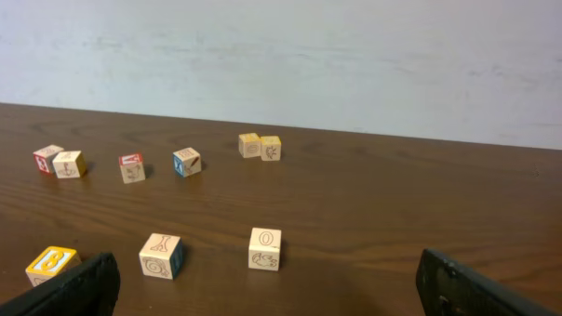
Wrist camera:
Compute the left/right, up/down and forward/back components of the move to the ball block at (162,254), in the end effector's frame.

9.2 cm left, 11.8 cm down, 14.6 cm forward.

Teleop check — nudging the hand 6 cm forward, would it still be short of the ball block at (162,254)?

Yes.

